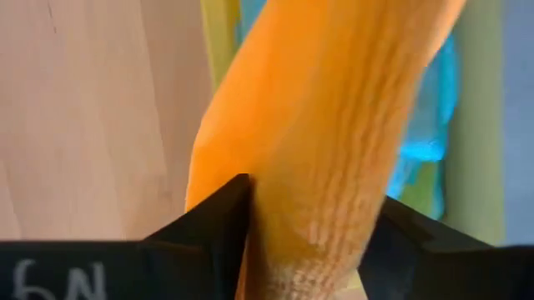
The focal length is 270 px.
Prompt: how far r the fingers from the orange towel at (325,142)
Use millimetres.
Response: 44 millimetres

